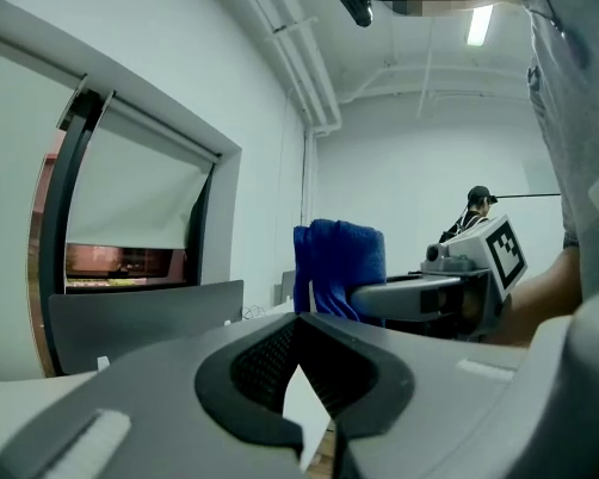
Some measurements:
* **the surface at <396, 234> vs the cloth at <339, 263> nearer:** the cloth at <339, 263>
